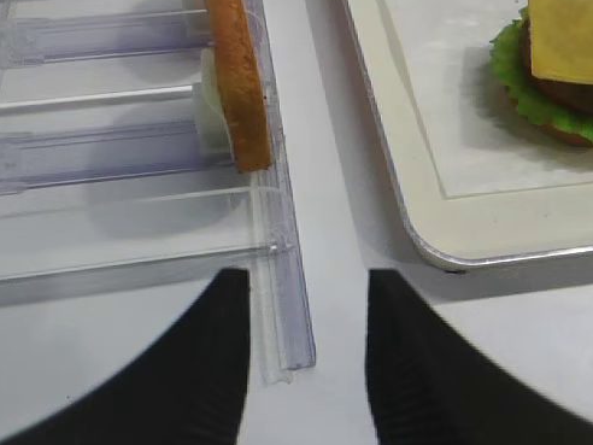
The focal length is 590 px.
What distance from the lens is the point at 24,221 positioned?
12.95 inches

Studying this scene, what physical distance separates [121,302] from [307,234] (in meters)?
0.102

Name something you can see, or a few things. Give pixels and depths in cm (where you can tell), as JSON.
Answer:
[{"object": "clear holder", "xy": [100, 153]}, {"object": "tray", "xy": [426, 220], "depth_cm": 32.3}]

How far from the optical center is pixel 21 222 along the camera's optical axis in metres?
0.329

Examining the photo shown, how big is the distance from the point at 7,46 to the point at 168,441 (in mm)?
406

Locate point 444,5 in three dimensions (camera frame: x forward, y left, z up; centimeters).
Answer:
(41.0, -10.5, 15.5)

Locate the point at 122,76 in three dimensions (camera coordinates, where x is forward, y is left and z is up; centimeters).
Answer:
(38.2, 11.4, 9.5)

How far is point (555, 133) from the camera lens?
0.339 meters

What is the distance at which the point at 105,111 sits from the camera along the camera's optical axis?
1.206 ft

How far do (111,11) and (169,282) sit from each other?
219mm

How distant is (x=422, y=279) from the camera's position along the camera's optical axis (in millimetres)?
308

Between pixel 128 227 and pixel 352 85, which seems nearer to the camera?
pixel 128 227

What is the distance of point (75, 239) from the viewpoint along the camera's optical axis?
0.323m

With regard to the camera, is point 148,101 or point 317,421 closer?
point 317,421

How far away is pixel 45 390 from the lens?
28.4 cm

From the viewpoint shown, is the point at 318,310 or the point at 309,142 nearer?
the point at 318,310

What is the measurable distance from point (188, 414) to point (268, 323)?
23.0 cm

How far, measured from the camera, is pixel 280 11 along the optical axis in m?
0.412
